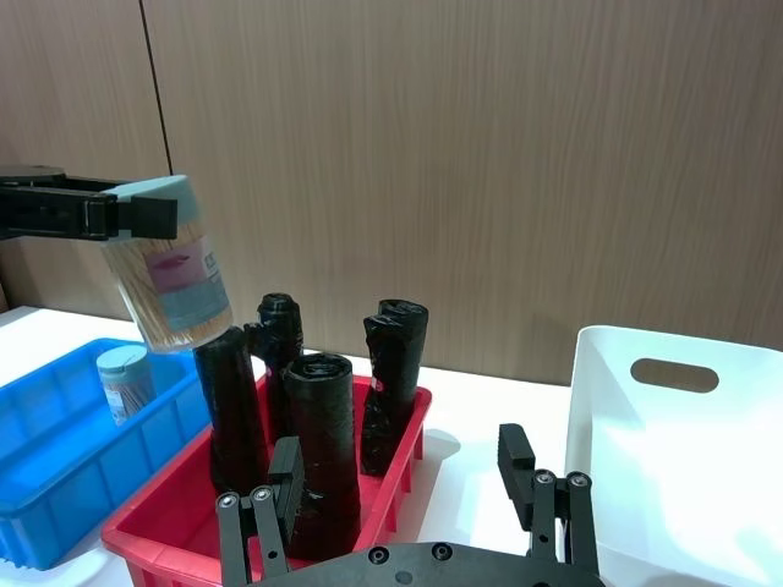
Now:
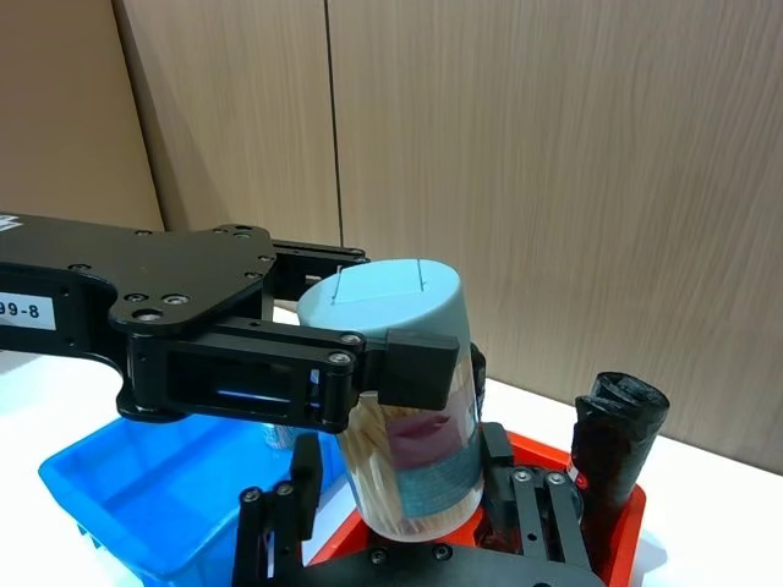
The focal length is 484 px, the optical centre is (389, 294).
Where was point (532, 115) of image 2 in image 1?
[329, 126]
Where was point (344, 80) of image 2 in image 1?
[172, 104]
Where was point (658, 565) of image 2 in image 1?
[453, 453]
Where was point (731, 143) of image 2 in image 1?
[464, 138]
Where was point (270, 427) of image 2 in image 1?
[118, 403]
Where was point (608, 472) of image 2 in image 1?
[395, 373]
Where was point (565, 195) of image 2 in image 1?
[363, 187]
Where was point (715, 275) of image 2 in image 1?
[474, 237]
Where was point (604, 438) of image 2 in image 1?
[387, 344]
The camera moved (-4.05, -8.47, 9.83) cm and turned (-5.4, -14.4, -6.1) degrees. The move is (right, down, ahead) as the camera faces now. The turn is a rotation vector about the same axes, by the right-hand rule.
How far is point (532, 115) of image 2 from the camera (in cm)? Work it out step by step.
Match in image 1: (329, 126)
Lens distortion: small
With the camera's turn undone = (329, 126) rotated by (5.4, 14.4, 6.1) degrees = (473, 73)
Disparity in x = 473 - 532 = -59 px
Pixels from centre = 473 - 389 = 84 px
Depth = (focal length * move right - pixels from centre * move ahead) / disparity = (484 * (-4.05) - 84 * 9.83) / (-59) = (-1960.2 - 825.72) / (-59) = -2785.92 / (-59) = 47.2 cm
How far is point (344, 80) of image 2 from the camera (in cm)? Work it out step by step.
Match in image 1: (172, 104)
Lens distortion: small
With the camera's turn undone = (172, 104) rotated by (5.4, 14.4, 6.1) degrees = (322, 50)
Disparity in y = 50 - 80 = -30 px
Pixels from centre = 50 - 294 = -244 px
Depth = (focal length * move down - pixels from centre * move ahead) / disparity = (484 * (-8.47) - (-244) * 9.83) / (-30) = (-4099.48 - (-2398.52)) / (-30) = -1700.96 / (-30) = 56.7 cm
